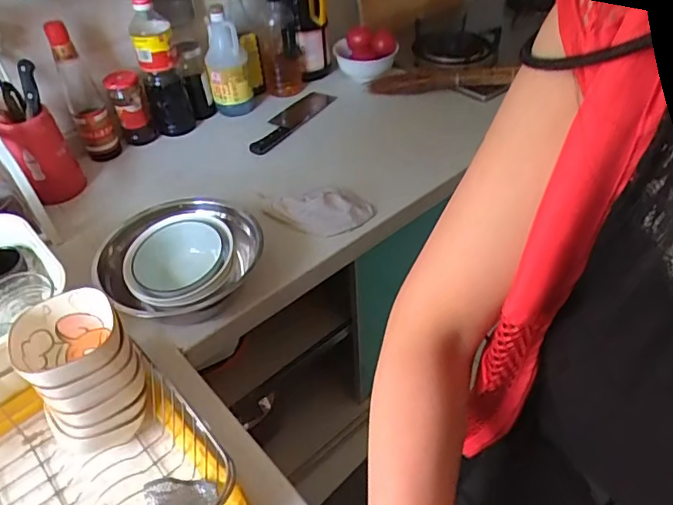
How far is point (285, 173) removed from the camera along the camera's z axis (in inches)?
41.88

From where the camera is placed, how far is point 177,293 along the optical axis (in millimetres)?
671

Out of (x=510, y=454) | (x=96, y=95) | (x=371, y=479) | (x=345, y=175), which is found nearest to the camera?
(x=371, y=479)

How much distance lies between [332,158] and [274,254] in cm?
36.5

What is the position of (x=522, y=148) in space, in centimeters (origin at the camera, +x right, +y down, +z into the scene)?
(9.8, -5.5, 27.8)

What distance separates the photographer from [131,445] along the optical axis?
57.7 cm

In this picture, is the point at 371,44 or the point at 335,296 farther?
the point at 371,44

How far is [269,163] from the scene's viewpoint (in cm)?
105.1

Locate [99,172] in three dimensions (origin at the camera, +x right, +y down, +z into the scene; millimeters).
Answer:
(-456, -155, 1018)

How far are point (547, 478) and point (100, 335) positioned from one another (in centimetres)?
42.6

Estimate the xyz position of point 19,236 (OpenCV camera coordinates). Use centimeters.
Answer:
(-43.3, -2.2, 72.2)

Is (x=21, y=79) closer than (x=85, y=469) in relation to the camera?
No

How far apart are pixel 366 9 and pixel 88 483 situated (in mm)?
1179

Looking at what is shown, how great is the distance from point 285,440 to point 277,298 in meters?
0.596

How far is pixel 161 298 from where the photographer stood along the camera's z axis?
26.35 inches

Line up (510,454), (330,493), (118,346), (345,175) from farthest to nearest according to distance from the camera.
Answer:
(330,493)
(345,175)
(118,346)
(510,454)

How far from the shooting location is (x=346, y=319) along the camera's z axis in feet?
3.797

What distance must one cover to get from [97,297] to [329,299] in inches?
24.01

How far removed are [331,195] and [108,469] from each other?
0.505 meters

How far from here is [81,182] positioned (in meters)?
0.988

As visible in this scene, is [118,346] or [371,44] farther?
[371,44]

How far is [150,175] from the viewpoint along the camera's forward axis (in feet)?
3.482

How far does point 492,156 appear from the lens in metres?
0.300
